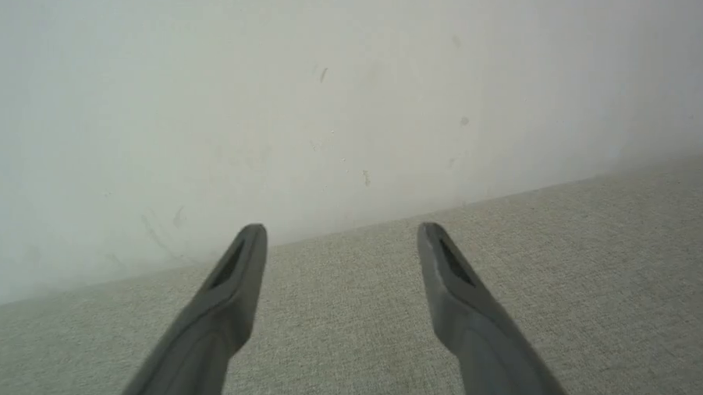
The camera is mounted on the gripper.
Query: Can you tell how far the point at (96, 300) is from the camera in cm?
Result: Depth: 34.0 cm.
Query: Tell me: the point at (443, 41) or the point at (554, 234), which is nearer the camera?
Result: The point at (554, 234), it seems.
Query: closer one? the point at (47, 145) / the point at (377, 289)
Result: The point at (377, 289) is nearer.
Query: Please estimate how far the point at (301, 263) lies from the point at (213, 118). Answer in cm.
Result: Best guess: 18.6 cm.
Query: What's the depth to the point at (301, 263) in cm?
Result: About 32.2 cm.
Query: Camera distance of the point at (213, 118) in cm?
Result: I'd estimate 39.7 cm.
